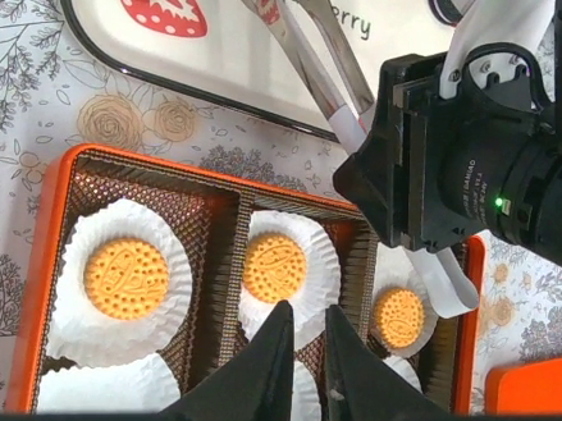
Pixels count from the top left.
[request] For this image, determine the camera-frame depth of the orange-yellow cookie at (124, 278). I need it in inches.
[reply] About 12.8 in.
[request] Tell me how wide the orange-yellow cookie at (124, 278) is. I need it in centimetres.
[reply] About 4.9 cm.
